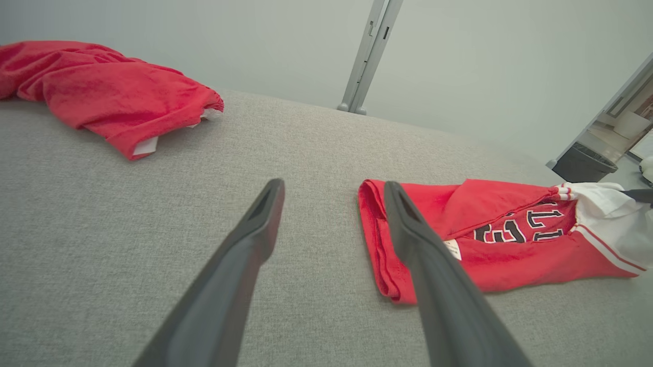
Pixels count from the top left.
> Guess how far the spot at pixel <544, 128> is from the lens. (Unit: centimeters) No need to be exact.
104 cm.
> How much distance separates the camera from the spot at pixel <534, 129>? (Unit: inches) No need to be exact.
41 in.
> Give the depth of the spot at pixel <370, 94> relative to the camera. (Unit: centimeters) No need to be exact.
87 cm.
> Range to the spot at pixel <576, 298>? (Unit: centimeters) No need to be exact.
28 cm.
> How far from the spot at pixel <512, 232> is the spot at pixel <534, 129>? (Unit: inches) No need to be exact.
40 in.
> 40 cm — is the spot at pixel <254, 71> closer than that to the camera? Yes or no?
No.
